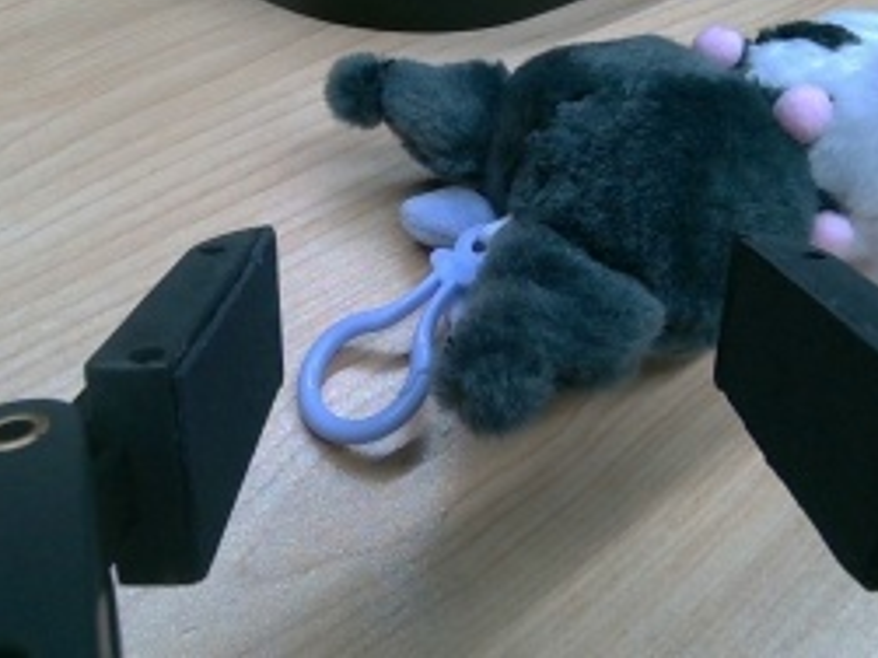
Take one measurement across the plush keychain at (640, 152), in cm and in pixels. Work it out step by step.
Actual size ≈ 6.1 cm
Edges: (630, 38), (659, 352)
Apparent size = √((659 − 630)² + (352 − 38)²) = 315 px
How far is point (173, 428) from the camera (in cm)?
6.9
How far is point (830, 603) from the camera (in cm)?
12.8
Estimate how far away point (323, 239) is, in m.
0.17
